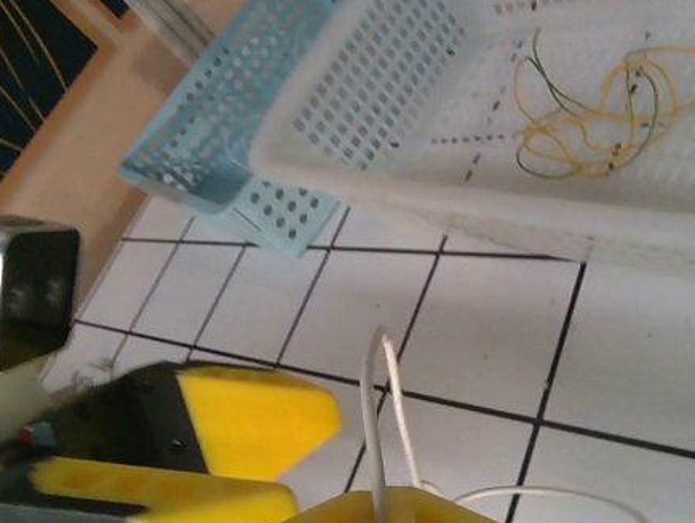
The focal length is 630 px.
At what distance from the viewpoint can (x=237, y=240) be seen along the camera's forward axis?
567 mm

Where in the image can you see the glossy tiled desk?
(657, 365)

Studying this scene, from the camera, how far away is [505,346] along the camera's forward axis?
1.171 ft

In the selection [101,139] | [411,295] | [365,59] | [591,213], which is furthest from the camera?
[101,139]

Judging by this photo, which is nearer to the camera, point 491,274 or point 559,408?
point 559,408

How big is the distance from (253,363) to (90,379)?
17.5cm

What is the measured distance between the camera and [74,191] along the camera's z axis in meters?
0.73

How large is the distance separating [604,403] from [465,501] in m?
0.09

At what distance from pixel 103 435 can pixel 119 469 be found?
5.8 centimetres

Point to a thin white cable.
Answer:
(371, 397)

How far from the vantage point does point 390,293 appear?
0.43 meters

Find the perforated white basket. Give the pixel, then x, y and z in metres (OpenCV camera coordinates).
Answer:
(577, 215), at (0.092, -0.018, 0.249)

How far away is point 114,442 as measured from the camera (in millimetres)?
213

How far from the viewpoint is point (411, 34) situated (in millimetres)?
485

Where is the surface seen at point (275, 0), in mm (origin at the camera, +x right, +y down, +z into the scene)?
(-71, -260, 645)

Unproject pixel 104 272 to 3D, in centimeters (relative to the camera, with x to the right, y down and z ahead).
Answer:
(-25.6, 1.2, 67.3)

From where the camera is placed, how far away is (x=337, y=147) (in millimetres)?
454

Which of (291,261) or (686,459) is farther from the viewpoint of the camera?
(291,261)

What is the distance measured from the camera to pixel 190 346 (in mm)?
521

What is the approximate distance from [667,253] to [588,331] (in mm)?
74
